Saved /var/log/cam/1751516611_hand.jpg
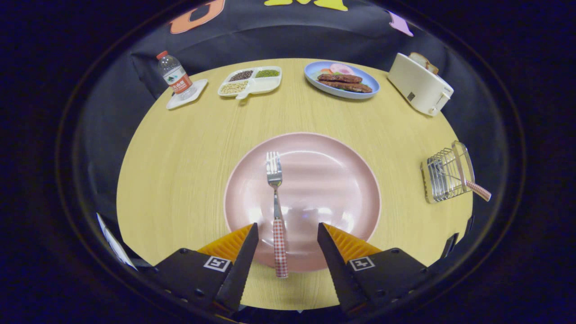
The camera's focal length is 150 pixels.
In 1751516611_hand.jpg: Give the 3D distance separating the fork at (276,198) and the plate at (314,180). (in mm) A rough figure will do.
Estimated: 59 mm.
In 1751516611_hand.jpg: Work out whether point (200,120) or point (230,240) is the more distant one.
I'd go with point (200,120).
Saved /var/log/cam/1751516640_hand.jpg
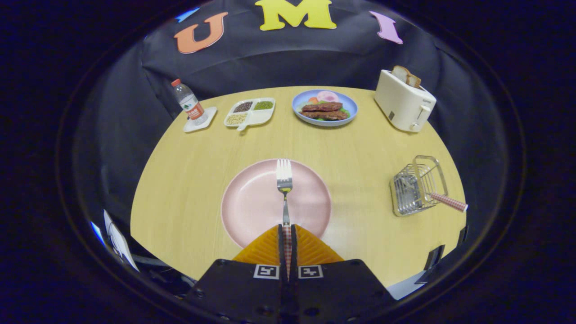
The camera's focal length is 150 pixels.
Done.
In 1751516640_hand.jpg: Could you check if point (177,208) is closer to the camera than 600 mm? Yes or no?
Yes
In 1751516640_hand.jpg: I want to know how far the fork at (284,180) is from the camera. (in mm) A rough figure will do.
Depth: 203 mm.
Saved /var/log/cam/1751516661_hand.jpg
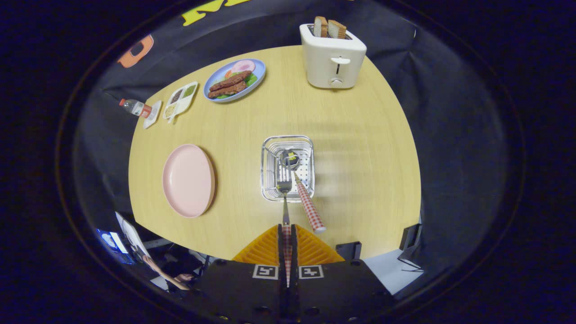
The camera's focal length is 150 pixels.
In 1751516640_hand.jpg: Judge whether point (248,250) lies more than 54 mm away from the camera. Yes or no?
Yes
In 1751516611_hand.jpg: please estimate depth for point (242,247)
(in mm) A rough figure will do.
It's 94 mm away.
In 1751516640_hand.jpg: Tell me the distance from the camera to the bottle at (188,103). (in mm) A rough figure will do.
It's 328 mm away.
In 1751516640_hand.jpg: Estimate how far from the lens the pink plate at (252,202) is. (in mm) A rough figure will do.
Roughly 261 mm.
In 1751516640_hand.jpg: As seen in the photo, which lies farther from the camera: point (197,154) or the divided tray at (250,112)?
It's the divided tray at (250,112).
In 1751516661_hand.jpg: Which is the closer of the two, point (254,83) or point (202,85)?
Looks like point (254,83).
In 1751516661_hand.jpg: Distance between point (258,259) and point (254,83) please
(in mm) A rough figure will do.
Close to 400 mm.
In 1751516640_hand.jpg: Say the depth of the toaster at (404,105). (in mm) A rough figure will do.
Roughly 273 mm from the viewpoint.
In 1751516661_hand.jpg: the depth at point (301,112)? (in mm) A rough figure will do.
That's 323 mm.
